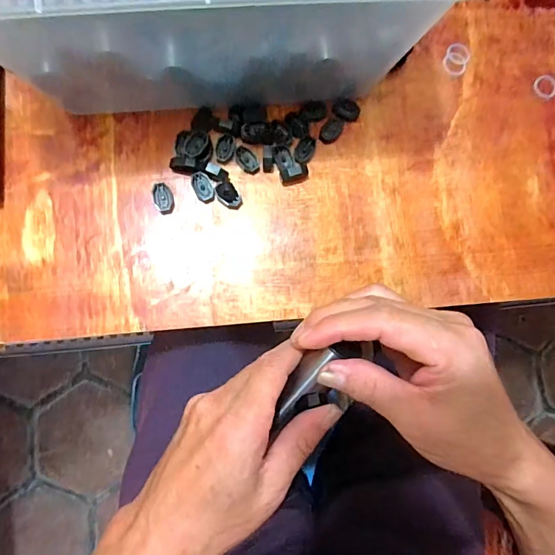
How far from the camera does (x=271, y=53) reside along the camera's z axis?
0.910 ft

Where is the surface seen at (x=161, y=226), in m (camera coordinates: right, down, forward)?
(-0.088, -0.039, 0.332)

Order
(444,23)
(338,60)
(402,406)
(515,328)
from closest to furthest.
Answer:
(402,406) → (338,60) → (444,23) → (515,328)

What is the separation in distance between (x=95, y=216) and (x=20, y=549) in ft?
2.92

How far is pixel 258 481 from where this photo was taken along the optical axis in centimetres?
24.2

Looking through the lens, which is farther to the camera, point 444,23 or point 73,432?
point 73,432

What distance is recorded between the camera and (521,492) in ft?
0.80

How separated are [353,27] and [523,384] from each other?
0.97m

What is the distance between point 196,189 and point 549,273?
0.29 m

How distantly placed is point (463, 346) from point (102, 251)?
10.08 inches

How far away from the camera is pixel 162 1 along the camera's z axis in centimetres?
20.1

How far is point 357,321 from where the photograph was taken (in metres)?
0.23

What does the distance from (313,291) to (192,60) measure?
179mm

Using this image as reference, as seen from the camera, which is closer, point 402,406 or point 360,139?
point 402,406

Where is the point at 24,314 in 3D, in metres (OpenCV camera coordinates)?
(-0.184, 0.027, 0.317)

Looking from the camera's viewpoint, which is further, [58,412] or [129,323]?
[58,412]

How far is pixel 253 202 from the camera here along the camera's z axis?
339 mm

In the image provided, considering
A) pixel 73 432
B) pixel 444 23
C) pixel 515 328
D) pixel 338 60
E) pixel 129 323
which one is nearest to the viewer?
pixel 338 60

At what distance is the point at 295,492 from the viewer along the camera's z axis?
18.10 inches

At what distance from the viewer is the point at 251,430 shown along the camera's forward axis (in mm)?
236

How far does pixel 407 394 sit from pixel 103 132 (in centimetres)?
28.9

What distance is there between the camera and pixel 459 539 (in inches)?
17.39

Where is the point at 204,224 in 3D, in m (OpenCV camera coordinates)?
(-0.056, -0.041, 0.336)
